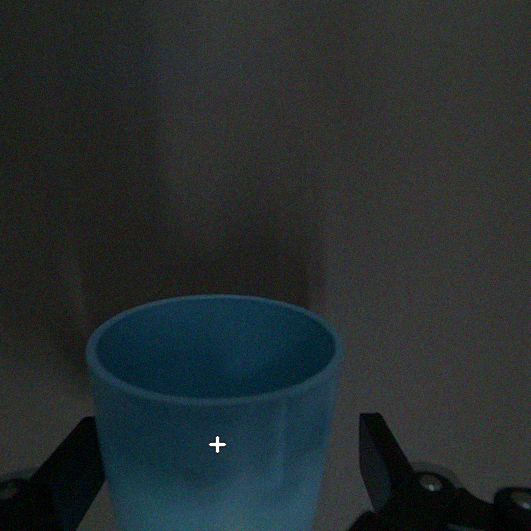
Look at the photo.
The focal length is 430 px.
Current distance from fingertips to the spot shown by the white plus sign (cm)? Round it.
The gap between the jaw tips and the spot shown by the white plus sign is about 6 cm.
